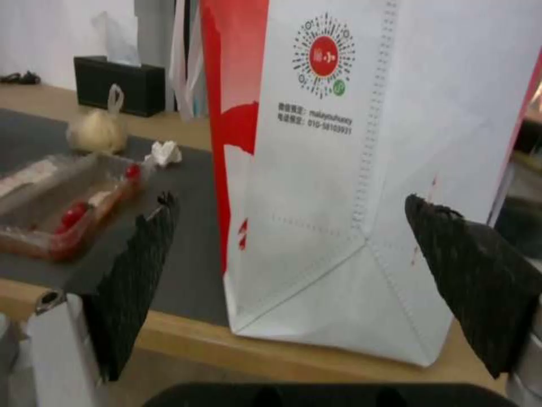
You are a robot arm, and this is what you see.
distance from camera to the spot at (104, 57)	786 mm
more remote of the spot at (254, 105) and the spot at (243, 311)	the spot at (243, 311)
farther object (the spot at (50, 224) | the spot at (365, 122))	the spot at (50, 224)
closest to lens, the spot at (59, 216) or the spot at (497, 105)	the spot at (497, 105)
